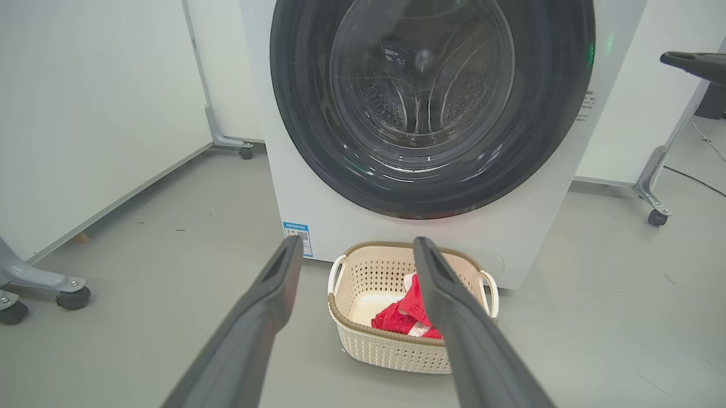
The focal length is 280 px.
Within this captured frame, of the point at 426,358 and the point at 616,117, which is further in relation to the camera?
the point at 616,117

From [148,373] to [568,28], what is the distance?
784 mm

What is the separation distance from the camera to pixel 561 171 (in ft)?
1.513

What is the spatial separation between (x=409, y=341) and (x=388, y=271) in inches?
7.85

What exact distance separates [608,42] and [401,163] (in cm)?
33.5

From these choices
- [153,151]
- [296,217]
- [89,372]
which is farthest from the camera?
[153,151]

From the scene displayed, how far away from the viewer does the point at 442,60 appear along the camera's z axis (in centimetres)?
44.6

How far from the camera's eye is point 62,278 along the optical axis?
0.540 m

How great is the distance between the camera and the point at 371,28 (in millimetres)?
440

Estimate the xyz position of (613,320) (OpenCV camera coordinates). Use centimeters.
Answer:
(54.0, 22.5, 57.8)

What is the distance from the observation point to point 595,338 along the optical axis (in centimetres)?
54.2

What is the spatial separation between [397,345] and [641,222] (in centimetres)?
98.8

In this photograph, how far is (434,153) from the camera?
503 mm

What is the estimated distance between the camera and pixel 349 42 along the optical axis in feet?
1.487

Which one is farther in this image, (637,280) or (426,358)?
(637,280)

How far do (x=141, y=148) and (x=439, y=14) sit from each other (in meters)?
0.981

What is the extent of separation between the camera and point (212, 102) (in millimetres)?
1156

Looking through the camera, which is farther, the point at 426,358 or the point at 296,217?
the point at 296,217

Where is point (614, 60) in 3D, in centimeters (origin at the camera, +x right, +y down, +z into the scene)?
(35.0, -21.7, 36.9)

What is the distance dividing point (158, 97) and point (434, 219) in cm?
101.1

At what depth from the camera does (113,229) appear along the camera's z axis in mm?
707

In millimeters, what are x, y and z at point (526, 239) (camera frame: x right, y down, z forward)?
(326, 46, 553)

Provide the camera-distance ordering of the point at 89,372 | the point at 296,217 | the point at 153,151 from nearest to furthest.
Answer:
1. the point at 89,372
2. the point at 296,217
3. the point at 153,151
